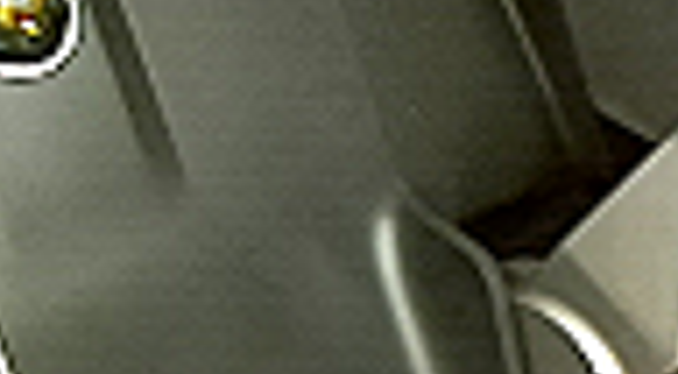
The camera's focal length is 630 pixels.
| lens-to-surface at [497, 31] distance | 49.4 cm |
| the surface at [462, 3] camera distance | 47.6 cm |
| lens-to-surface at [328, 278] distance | 33.1 cm |
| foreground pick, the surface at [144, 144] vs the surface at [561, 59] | the surface at [144, 144] |
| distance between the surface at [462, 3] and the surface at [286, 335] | 28.5 cm |
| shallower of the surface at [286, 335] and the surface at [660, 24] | the surface at [286, 335] |
